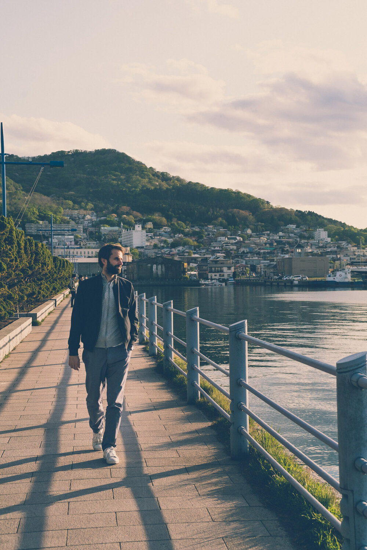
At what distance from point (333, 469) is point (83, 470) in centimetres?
394

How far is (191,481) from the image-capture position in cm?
391

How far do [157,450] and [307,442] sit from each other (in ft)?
14.7

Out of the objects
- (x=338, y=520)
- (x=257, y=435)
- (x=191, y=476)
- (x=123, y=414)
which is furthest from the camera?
(x=123, y=414)

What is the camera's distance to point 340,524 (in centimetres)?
264

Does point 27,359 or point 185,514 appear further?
point 27,359

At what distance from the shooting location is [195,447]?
4.73 metres

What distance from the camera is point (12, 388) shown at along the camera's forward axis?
7.49 meters

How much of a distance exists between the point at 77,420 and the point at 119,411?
59.9 inches

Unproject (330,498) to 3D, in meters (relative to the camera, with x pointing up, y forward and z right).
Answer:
(-1.46, 3.37, 0.96)

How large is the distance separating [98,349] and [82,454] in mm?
977

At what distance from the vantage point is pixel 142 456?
177 inches

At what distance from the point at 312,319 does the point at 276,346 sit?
1326 inches

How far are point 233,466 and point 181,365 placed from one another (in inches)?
199

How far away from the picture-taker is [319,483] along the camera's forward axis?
388cm

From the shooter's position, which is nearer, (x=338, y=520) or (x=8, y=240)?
(x=338, y=520)

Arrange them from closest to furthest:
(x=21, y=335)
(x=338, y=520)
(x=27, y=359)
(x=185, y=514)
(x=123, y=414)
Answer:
(x=338, y=520), (x=185, y=514), (x=123, y=414), (x=27, y=359), (x=21, y=335)

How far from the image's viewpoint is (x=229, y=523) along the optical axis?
321cm

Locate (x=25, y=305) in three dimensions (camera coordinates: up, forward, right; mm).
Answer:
(-1143, 19031, -5823)

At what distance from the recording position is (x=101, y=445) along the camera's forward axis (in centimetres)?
459

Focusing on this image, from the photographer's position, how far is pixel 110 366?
443 cm

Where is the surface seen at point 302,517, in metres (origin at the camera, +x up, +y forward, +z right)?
(-1.50, 3.20, 0.74)
